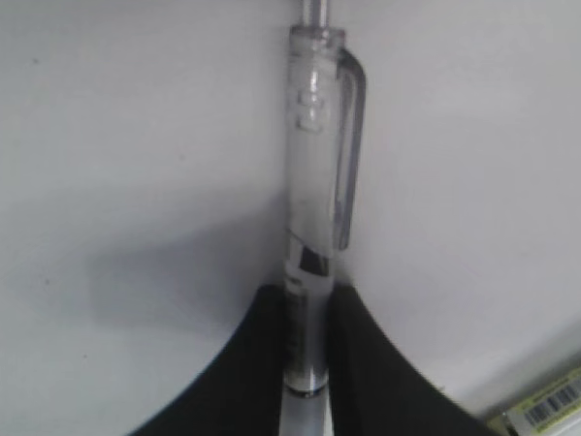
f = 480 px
From the lens, the point at (27,400) is about 0.12 meters away.
From the lens, the point at (383,97) is about 0.10 meters away.
From the lens, the point at (169,153) is about 0.10 meters away.
From the lens, the point at (564,286) is about 0.11 meters away.
From the lens, the point at (202,180) is about 0.10 meters away.
From the lens, the point at (59,47) is about 0.09 meters away.
Measured from the camera, the point at (96,348) is 0.12 meters away.
Taking depth into account, the point at (96,348) and the point at (59,47) are 0.07 meters apart.
